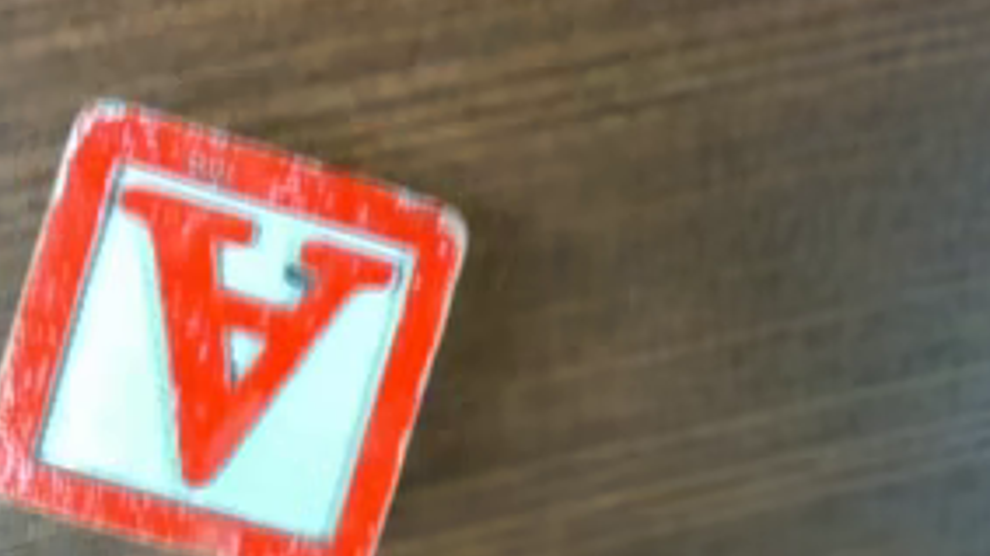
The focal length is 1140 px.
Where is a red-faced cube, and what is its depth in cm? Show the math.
Position in the image: (239, 288)
Opposite edges: (164, 545), (279, 152)
Apparent size = sqrt((279 - 164)^2 + (545 - 152)^2) = 409 px
Actual size ≈ 3.0 cm
Distance = focal length * actual size / apparent size = 1140 * 3.0 / 409 = 8.4 cm
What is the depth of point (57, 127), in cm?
11.1
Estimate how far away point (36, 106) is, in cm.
11.1
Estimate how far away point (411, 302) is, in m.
0.083
